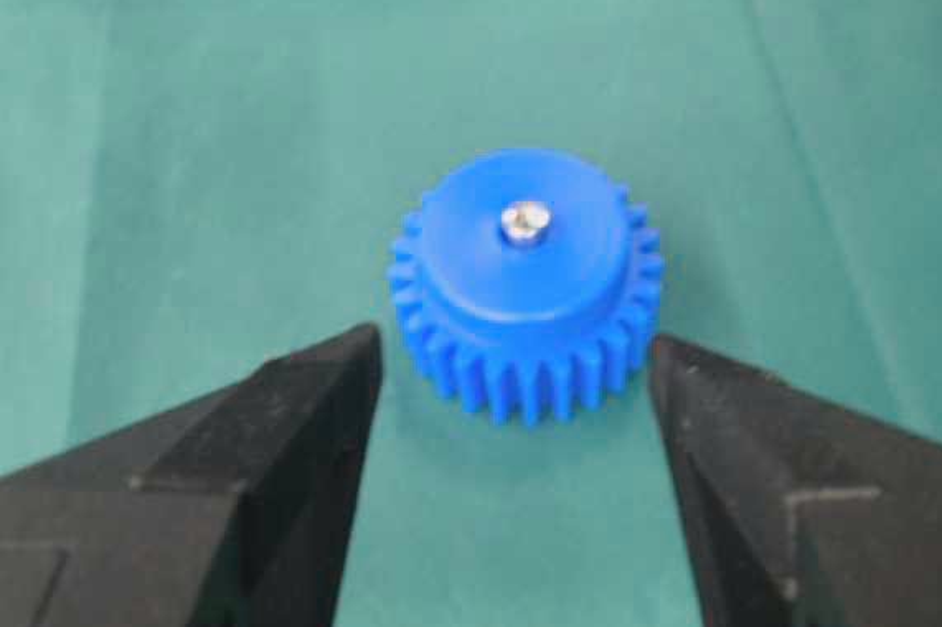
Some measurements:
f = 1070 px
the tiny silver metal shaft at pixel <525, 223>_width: 1.3 centimeters
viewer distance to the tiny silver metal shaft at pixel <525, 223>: 29.4 centimeters
